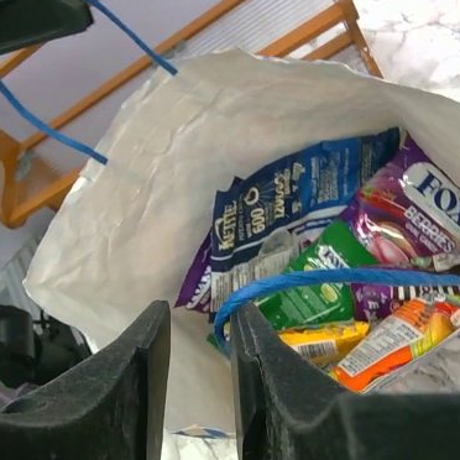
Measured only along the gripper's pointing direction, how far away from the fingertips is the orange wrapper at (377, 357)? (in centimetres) Approximately 6.8 centimetres
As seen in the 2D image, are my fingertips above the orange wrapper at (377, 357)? Yes
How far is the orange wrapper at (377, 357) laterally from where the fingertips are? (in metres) 0.112 metres to the right
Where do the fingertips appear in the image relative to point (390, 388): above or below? Above
